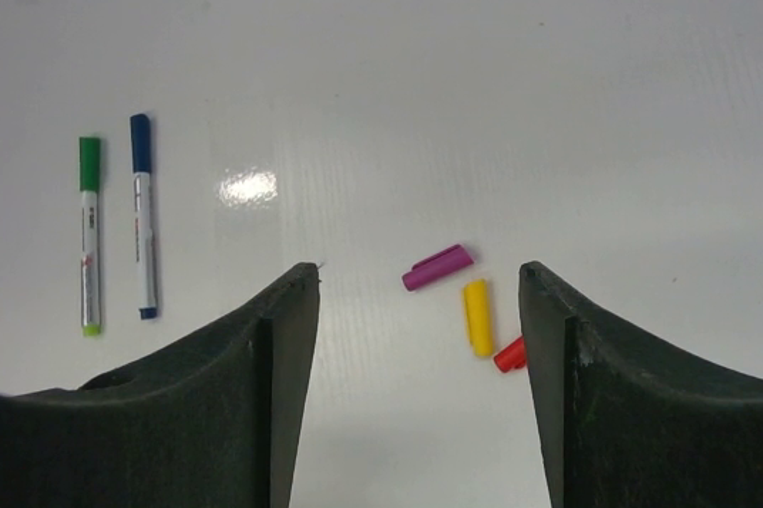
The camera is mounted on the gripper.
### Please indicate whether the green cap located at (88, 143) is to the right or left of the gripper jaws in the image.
Left

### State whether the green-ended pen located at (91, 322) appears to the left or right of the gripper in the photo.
Left

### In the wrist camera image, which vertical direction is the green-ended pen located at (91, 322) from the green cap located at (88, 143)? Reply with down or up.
Down

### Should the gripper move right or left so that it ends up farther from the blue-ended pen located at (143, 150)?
Right

